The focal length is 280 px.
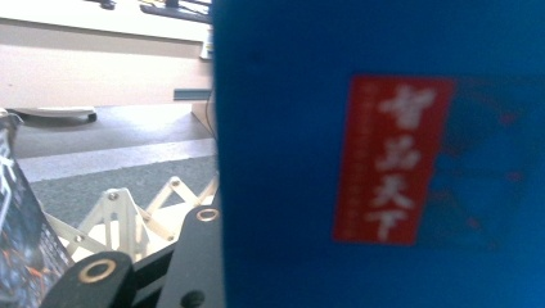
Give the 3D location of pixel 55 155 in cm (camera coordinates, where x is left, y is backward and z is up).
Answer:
(111.7, -142.1, -0.9)

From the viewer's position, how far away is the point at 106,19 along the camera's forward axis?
113.4cm

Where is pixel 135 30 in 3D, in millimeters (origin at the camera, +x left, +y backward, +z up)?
(606, -1218, 547)

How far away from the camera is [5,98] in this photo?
110.5 centimetres

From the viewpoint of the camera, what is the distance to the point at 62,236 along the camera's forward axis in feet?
0.928

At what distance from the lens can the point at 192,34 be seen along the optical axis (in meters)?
1.373

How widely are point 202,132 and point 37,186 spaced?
3.217 feet

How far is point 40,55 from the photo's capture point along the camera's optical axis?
42.81 inches

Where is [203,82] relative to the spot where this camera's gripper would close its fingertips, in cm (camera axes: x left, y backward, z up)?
(40.0, -145.0, 40.9)

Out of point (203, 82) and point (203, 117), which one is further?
point (203, 117)

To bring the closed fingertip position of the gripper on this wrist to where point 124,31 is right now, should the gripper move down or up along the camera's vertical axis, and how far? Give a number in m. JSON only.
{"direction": "up", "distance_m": 0.539}

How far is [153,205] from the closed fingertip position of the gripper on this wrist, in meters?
0.280

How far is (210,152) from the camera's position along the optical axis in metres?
1.817

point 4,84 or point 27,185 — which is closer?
point 27,185

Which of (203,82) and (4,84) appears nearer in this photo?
(4,84)

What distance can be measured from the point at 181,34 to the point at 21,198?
1.315 metres

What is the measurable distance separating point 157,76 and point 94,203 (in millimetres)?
666

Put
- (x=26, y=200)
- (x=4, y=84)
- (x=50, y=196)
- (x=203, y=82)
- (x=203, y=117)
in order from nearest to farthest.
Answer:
(x=26, y=200), (x=4, y=84), (x=50, y=196), (x=203, y=82), (x=203, y=117)

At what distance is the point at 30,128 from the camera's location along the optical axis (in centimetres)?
154.7

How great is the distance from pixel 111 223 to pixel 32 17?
44.79 inches

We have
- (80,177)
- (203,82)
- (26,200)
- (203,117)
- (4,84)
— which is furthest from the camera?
(203,117)

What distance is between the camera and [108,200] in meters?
0.292

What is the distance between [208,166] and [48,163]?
78.8cm

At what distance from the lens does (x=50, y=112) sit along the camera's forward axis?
161.0 cm

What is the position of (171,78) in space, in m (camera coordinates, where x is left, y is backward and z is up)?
(0.529, -1.445, 0.392)

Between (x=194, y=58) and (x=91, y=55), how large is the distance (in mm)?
462
